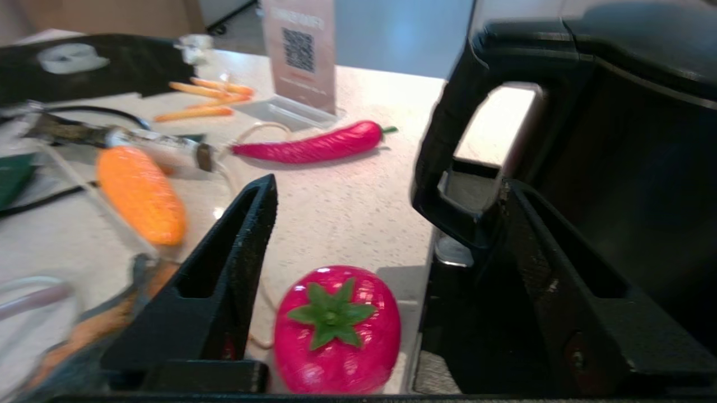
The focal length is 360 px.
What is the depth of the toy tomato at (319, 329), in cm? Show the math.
Real span: about 7.1 cm
Endpoints: (274, 329), (400, 329)
Span in the image = 400 - 274 = 126 px
Depth = focal length * real span / span in the image = 360 * 7.1 / 126 = 20.3 cm
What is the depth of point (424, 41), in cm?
165.2
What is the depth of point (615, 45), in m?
0.15
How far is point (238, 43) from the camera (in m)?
2.88
